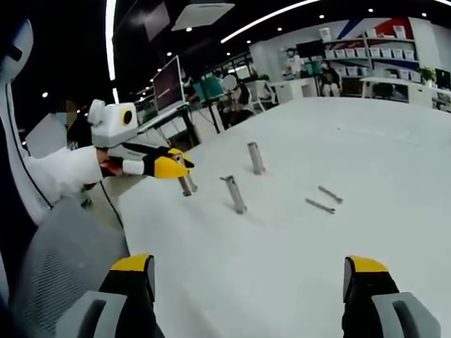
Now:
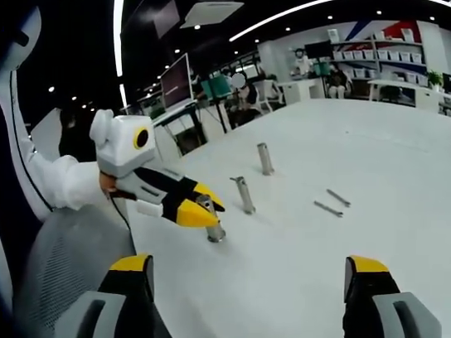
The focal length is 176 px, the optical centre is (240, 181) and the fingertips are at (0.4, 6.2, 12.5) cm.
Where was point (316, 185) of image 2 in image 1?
[307, 183]
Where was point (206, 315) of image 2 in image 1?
[205, 310]
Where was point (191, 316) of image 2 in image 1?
[186, 314]
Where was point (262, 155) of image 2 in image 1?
[253, 154]
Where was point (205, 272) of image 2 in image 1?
[200, 270]
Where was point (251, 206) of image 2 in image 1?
[242, 205]
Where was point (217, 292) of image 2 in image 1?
[213, 290]
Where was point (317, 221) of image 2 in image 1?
[308, 219]
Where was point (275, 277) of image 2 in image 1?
[269, 276]
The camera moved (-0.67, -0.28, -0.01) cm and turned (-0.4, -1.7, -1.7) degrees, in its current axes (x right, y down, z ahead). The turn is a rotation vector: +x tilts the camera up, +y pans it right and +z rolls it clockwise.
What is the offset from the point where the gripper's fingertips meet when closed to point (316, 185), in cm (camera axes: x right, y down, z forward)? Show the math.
Match in image 1: (307, 183)
Lens distortion: small
Without the rotation = (307, 183) rotated by (0.4, 1.7, 1.7) degrees = (313, 184)
Disparity in x = 313 - 316 = -3 px, too small to triangulate
Depth ≈ 28.7 cm
Right of the camera ≈ 13.2 cm
Down from the camera ≈ 0.7 cm
From the fingertips = (right, down, depth) - fingertips = (13.2, 0.7, 28.7) - (0.4, 6.2, 12.5) = (12.8, -5.5, 16.2) cm
Between the fingers? no
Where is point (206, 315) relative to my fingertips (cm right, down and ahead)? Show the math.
Match in image 1: (205, 310)
Lens distortion: too large to triangulate
Depth ≈ 14.9 cm
Right of the camera ≈ -3.8 cm
Down from the camera ≈ 14.7 cm
From the fingertips = (right, down, depth) - fingertips = (-3.8, 14.7, 14.9) - (0.4, 6.2, 12.5) = (-4.2, 8.5, 2.4) cm
Between the fingers? no
